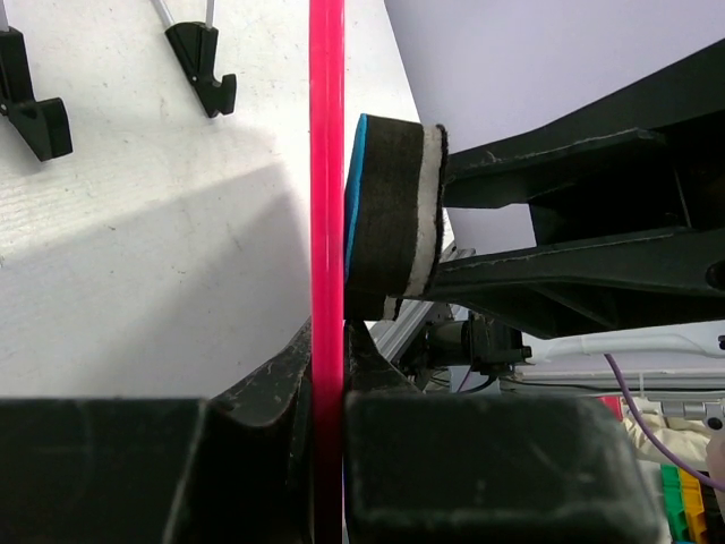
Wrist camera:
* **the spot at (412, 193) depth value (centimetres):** 9.2
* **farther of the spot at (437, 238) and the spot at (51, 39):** spot at (51, 39)
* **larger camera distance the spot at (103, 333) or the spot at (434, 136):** spot at (103, 333)
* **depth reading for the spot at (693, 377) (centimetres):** 73.0
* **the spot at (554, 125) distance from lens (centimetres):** 11.8
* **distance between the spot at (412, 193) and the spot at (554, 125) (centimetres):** 5.5
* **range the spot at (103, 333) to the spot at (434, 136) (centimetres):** 25.7
